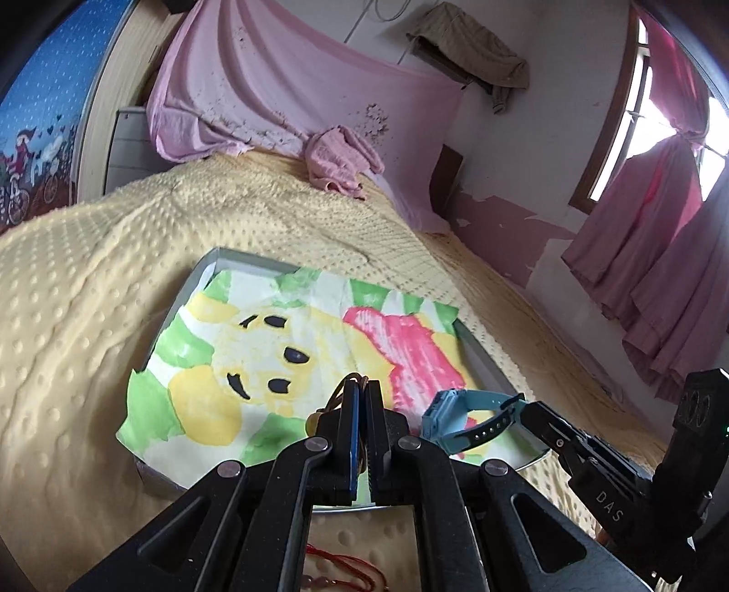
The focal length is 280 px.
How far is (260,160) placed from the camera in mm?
892

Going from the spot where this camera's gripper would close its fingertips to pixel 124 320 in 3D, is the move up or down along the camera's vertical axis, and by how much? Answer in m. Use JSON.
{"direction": "up", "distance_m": 0.032}

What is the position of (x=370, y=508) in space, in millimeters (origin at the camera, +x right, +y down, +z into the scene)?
(6, 114, 140)

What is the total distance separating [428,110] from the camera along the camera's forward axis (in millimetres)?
1320

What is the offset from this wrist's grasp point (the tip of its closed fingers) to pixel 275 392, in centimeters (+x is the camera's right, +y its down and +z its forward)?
(-6.2, 2.0, 6.5)

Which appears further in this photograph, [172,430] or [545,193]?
[545,193]

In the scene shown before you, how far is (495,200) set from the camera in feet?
4.421

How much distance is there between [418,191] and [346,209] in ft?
3.211

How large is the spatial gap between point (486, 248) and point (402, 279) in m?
1.105

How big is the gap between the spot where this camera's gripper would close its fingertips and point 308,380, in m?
0.100

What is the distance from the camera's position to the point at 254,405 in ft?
0.583

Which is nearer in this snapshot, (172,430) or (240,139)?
(172,430)

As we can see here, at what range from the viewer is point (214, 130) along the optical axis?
829 millimetres

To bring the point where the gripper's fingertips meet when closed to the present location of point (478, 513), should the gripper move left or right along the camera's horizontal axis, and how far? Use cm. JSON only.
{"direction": "right", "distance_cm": 3.1}

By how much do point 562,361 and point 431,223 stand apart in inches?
37.71

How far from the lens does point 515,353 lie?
2.055ft

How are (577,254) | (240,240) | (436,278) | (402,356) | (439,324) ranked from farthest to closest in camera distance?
1. (577,254)
2. (436,278)
3. (439,324)
4. (240,240)
5. (402,356)

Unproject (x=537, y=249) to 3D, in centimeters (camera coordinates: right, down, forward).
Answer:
(81.8, -31.5, 108.4)

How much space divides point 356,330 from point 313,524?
0.702 ft

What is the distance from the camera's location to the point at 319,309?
0.306 meters

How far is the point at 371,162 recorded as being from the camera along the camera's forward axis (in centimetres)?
110.8

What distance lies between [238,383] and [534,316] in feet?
3.470

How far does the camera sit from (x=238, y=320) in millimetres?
235

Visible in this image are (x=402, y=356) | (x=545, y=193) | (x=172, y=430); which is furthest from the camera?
(x=545, y=193)

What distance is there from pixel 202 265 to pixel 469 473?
0.852ft

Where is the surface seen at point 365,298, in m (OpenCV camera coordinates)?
(0.006, -0.023, 0.342)

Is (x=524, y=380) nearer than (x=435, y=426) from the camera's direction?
No
